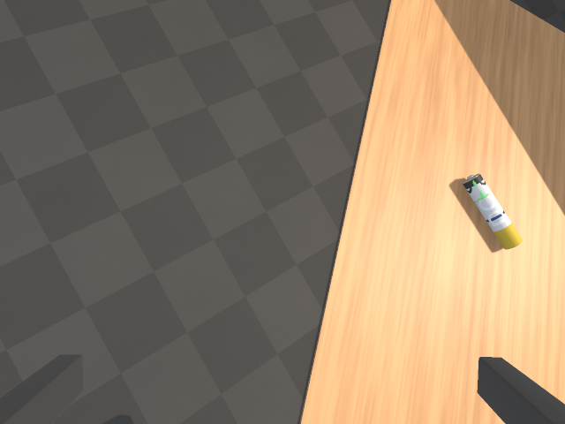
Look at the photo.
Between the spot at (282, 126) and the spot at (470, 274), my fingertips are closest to the spot at (282, 126).
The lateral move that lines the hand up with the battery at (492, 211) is 4.5 inches right.
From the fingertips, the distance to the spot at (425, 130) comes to 7.0 inches.
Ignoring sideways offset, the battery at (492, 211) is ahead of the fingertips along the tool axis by 4.8 inches.
